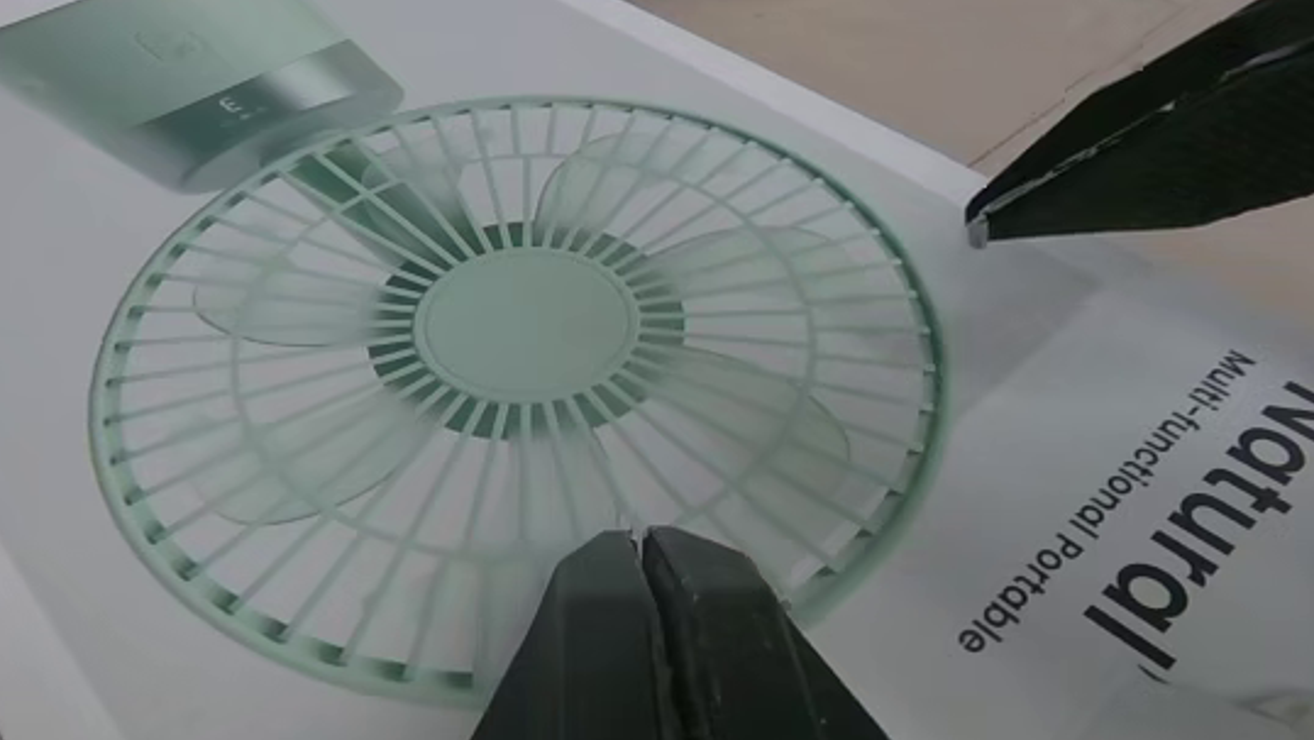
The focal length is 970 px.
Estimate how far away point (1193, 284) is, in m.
0.135
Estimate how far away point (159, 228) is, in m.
0.140
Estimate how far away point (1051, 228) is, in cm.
12.3
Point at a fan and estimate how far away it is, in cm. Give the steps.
Pixel: (479, 335)
Opposite edges: (106, 494), (920, 286)
Size in pixels = √((920 - 106)² + (494 - 286)²) = 840 px
Physical size ≈ 10.9 cm
Distance from the camera = focal length · physical size / size in pixels = 970 · 10.9 / 840 = 12.6 cm
